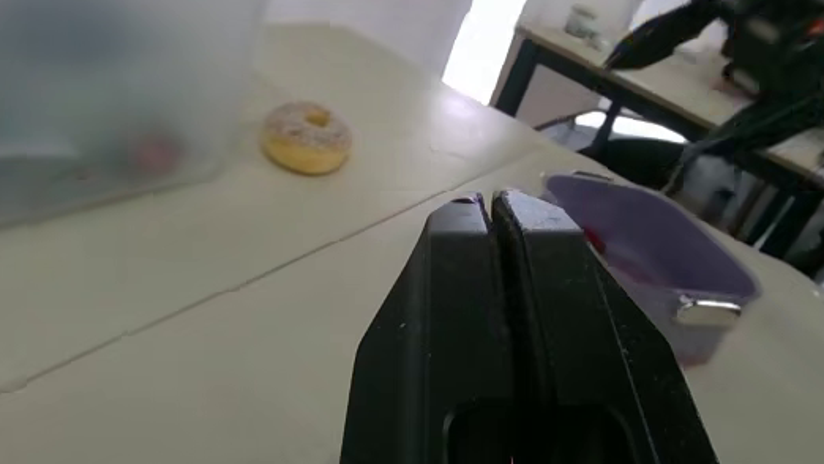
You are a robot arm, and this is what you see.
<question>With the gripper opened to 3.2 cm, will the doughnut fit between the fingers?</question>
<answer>No.</answer>
